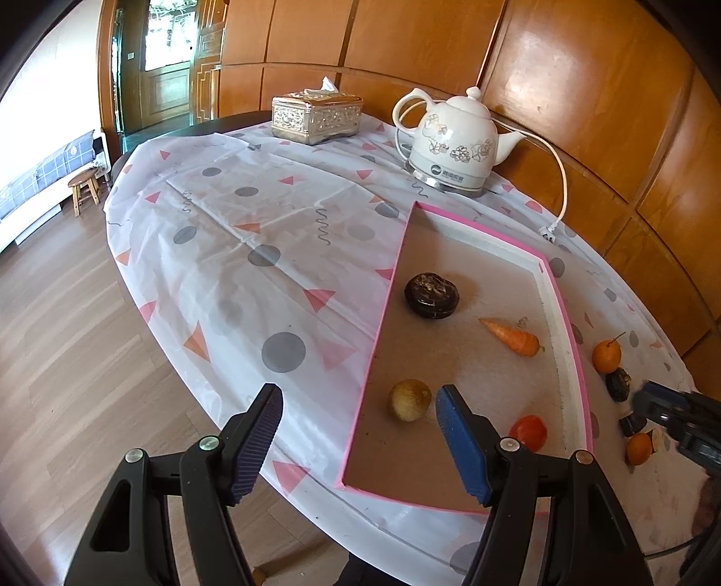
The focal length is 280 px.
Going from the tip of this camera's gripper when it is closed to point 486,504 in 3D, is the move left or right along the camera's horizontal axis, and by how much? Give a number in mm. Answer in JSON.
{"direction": "right", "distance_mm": 36}

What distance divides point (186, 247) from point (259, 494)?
57.5 centimetres

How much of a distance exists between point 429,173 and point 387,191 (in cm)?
11.6

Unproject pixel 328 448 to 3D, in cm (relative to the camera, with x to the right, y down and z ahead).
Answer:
(-1.9, 8.4, 15.9)

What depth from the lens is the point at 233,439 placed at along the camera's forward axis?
2.89 inches

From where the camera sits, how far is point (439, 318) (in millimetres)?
219

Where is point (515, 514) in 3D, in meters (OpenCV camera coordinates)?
(0.037, 0.047, 0.045)

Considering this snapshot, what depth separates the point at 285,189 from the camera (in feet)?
1.087

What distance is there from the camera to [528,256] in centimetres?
30.2

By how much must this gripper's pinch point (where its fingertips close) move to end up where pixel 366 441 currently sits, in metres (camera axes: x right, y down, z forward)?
(0.005, 0.042, 0.024)

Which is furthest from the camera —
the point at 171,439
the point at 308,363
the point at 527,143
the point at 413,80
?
the point at 171,439

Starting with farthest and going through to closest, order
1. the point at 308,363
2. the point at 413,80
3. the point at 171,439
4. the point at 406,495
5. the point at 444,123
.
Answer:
the point at 171,439 > the point at 413,80 > the point at 444,123 > the point at 308,363 > the point at 406,495

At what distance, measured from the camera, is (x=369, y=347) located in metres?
0.200

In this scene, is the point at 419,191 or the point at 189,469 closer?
the point at 189,469

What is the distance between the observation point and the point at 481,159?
1.208 feet

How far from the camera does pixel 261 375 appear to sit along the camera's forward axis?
0.177m

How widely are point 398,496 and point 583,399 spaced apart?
173 mm

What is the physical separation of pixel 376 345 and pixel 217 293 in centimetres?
13.7

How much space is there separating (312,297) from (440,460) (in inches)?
6.01

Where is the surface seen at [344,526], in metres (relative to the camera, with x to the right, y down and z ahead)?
(-0.009, 0.135, 0.139)

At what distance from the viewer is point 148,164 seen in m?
0.318

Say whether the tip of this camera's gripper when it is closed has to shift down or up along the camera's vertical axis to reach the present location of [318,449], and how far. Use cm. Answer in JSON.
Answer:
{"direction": "down", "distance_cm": 5.1}

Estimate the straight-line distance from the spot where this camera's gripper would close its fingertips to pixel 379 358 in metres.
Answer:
0.065

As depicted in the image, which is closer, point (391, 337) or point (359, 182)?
point (391, 337)

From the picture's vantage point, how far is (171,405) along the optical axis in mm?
596

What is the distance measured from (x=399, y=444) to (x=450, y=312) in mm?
113

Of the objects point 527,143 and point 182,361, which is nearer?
point 182,361
